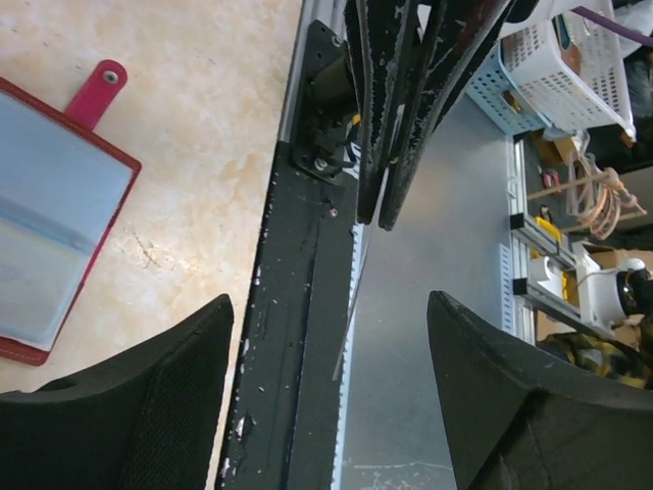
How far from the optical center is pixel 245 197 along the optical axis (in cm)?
41.2

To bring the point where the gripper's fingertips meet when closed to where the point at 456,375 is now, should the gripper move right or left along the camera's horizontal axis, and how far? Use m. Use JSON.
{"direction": "right", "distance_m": 0.032}

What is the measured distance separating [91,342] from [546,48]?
0.71 metres

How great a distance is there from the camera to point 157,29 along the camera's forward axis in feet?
1.25

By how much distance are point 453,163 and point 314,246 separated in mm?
353

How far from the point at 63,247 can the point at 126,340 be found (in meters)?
0.08

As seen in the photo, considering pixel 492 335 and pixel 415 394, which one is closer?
pixel 492 335

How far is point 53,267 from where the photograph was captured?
11.38 inches

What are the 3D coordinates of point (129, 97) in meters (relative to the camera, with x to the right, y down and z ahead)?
(-0.157, -0.117, 0.351)

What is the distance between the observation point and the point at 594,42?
0.86 m

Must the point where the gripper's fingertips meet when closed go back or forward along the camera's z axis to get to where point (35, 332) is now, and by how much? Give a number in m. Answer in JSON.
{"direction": "forward", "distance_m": 0.125}

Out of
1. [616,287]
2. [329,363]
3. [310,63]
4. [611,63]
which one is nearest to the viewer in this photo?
[329,363]

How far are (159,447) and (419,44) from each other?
102mm

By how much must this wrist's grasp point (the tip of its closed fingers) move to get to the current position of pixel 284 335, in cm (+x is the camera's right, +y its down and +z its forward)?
(-4.1, 6.4, 26.0)

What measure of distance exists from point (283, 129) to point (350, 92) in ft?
0.26

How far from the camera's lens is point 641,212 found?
279.9cm

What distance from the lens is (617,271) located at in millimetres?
928

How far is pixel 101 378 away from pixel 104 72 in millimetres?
307

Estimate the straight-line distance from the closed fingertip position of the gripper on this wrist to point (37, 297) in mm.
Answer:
227

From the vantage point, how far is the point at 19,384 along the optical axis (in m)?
0.27

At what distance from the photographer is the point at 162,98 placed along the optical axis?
372 millimetres

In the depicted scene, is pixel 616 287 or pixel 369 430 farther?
pixel 616 287

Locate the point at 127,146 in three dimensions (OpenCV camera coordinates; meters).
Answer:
(-0.154, -0.076, 0.342)

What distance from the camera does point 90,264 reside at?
12.05 inches

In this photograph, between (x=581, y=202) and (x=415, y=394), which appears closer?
(x=415, y=394)

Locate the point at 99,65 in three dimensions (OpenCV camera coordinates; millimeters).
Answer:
(-163, -128, 316)

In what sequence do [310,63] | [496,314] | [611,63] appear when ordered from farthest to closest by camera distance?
[611,63] → [496,314] → [310,63]
